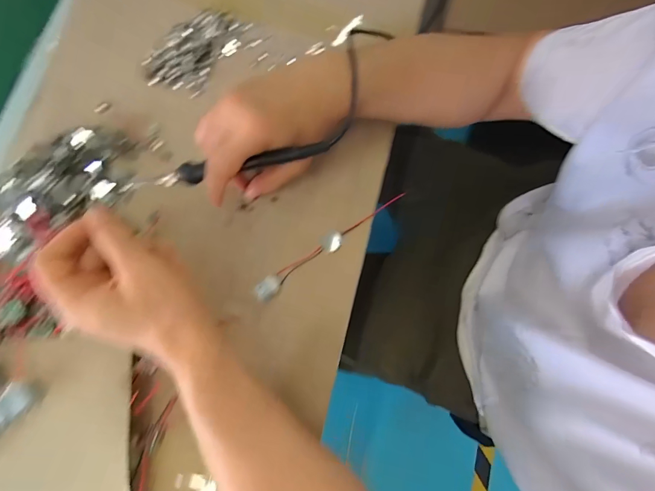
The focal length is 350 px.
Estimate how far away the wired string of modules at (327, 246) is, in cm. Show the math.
Edges: (258, 300), (403, 192)
True size: about 18.6 cm
Size in pixels = sqrt((403 - 258)^2 + (300 - 192)^2) = 181 px
Distance from the camera = focal length * true size / size in pixels = 350 * 18.6 / 181 = 36.0 cm
